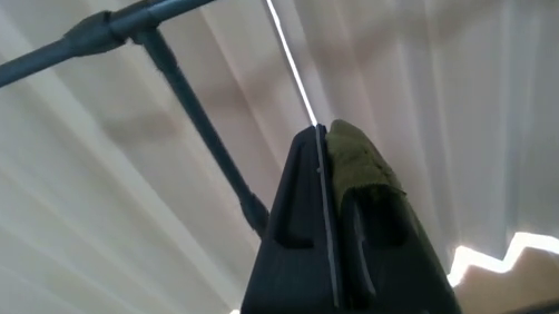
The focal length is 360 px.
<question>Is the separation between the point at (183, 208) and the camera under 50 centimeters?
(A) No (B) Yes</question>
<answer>A</answer>
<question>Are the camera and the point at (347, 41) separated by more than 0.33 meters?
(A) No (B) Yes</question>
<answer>B</answer>
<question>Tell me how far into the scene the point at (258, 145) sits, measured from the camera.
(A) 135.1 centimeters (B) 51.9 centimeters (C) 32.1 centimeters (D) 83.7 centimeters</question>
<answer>D</answer>
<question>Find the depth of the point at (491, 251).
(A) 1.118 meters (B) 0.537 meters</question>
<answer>A</answer>
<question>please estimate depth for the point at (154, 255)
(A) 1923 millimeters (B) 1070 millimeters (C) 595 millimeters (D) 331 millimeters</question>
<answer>B</answer>
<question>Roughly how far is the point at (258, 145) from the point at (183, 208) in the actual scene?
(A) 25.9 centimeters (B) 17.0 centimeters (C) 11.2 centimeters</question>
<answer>A</answer>
